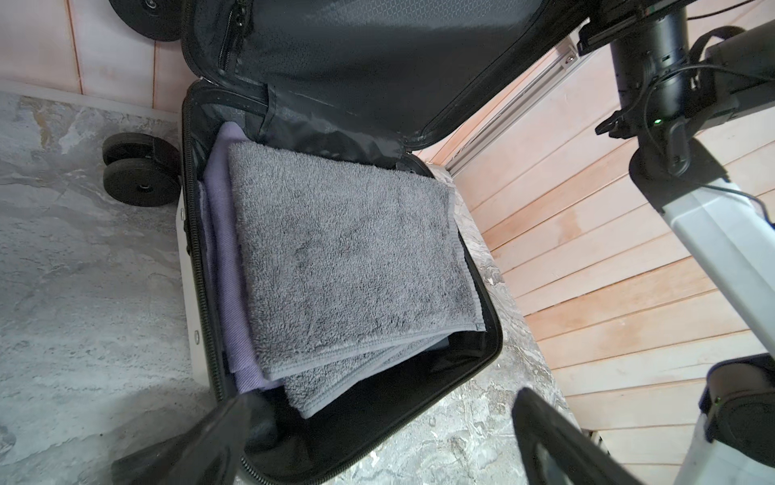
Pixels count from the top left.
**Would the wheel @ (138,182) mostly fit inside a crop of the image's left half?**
yes

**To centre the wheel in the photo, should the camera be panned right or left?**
left

